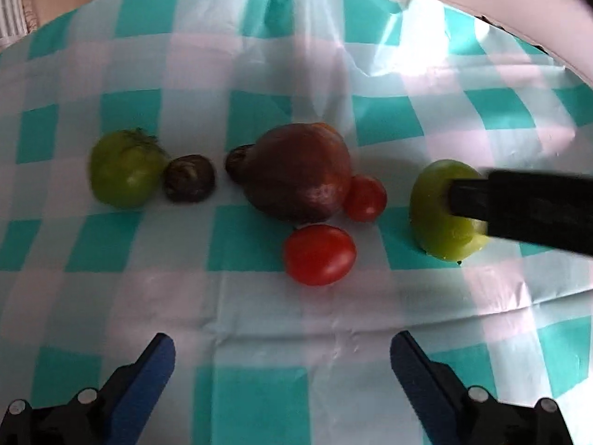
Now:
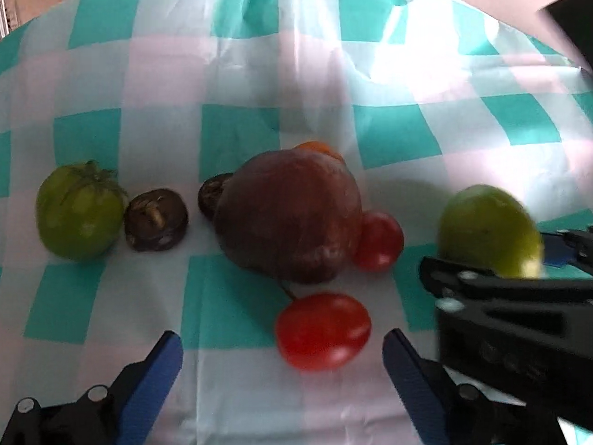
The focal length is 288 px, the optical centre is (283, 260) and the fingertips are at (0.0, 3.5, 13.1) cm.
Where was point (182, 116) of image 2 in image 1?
[212, 98]
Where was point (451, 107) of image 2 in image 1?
[437, 98]
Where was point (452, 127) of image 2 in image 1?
[435, 115]
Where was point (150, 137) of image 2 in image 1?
[185, 114]
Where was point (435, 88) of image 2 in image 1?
[424, 83]
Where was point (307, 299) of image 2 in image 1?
[307, 229]
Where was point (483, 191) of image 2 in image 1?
[447, 164]
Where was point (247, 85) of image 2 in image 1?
[266, 76]
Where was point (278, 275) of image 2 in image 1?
[286, 218]
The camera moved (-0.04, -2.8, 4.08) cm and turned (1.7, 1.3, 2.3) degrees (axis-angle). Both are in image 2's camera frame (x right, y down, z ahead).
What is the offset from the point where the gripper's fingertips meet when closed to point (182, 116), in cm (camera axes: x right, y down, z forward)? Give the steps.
In image 1: (212, 98)
Lens distortion: too large to triangulate
Depth by eye ≈ 16.7 cm
Right of the camera ≈ -6.8 cm
Down from the camera ≈ -9.7 cm
From the fingertips = (right, down, depth) - fingertips = (-6.8, -9.7, 16.7) - (0.0, 3.5, 13.1) = (-6.8, -13.2, 3.6) cm
Between the fingers? no
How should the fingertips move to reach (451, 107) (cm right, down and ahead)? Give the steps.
In image 1: (437, 98)
Lens distortion: too large to triangulate
Depth by eye ≈ 16.7 cm
Right of the camera ≈ 12.7 cm
Down from the camera ≈ -11.6 cm
From the fingertips = (right, down, depth) - fingertips = (12.7, -11.6, 16.7) - (0.0, 3.5, 13.1) = (12.7, -15.1, 3.6) cm
Between the fingers? no
